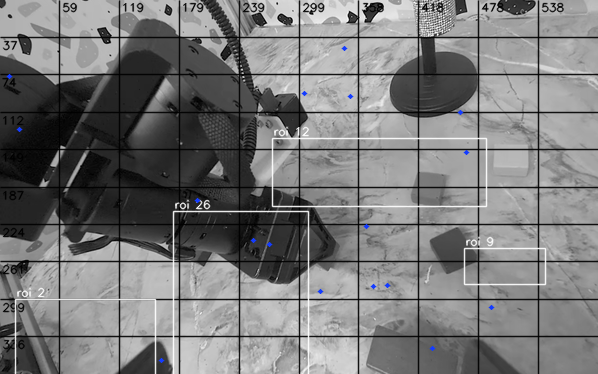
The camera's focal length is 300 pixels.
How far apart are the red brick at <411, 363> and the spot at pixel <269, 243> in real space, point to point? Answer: about 13.1 centimeters
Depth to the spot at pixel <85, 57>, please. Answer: about 62.0 centimeters
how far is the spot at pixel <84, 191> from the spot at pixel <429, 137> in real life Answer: about 35.0 centimeters
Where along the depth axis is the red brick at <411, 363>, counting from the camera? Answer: about 21.1 centimeters
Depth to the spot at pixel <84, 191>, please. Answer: about 17.6 centimeters
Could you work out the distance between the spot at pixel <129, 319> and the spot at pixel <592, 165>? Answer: about 55.1 centimeters
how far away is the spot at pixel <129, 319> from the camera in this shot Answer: about 40.7 centimeters
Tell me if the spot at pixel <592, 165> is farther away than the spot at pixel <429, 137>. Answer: nope
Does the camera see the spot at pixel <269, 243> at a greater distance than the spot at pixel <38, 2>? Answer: nope
